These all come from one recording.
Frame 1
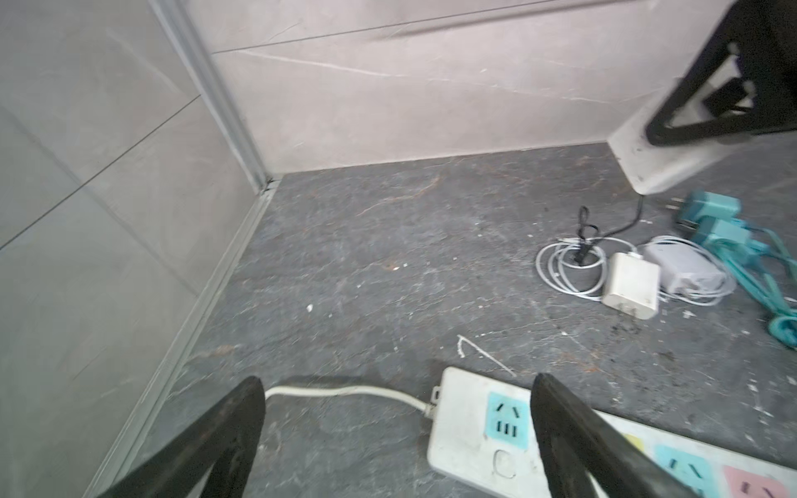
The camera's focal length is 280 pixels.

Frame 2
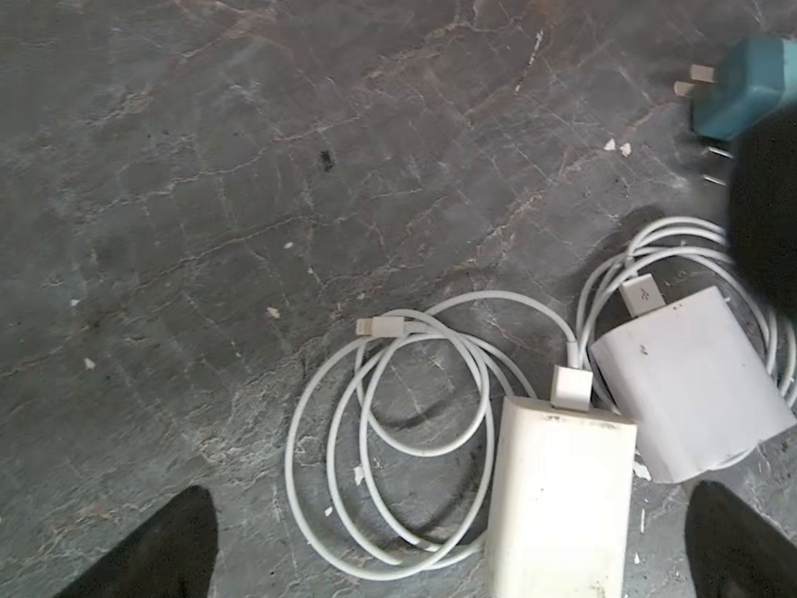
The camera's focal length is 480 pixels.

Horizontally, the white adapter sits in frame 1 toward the right.
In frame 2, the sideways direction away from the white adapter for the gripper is left.
